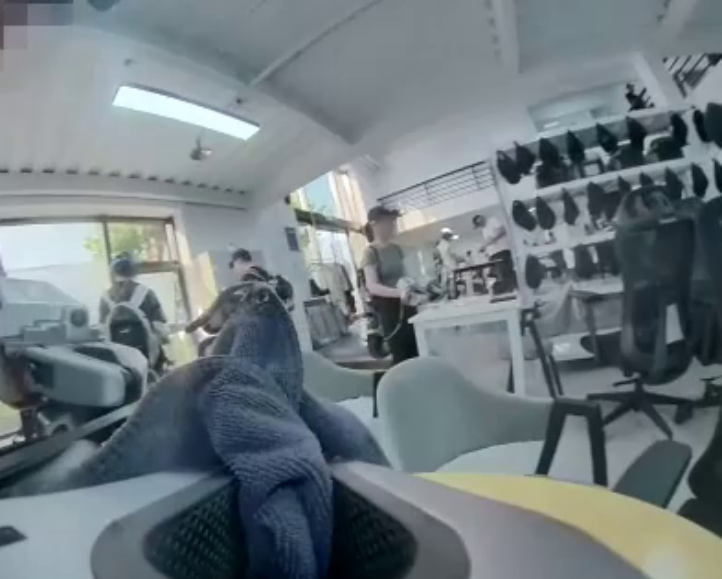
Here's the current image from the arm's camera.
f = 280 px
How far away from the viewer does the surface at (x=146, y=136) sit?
Approx. 1.984 m
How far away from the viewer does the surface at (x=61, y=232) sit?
Approx. 1.906 m
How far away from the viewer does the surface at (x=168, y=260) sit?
Approx. 3.051 m
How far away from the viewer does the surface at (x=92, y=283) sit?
Approx. 2.158 m
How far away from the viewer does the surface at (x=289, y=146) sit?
Approx. 3.164 m
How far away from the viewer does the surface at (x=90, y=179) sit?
Approx. 1.968 m
